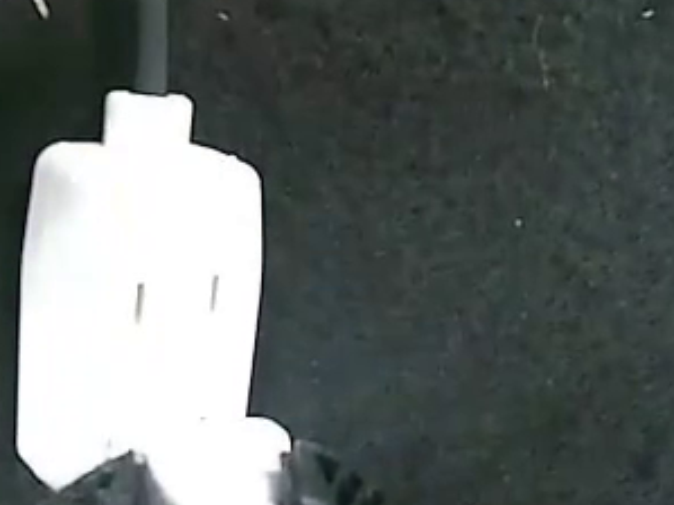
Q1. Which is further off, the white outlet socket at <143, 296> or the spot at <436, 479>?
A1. spot at <436, 479>

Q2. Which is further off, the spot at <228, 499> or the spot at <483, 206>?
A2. spot at <483, 206>

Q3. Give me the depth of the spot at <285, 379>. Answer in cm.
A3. 15.3

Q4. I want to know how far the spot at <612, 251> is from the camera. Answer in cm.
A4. 15.4

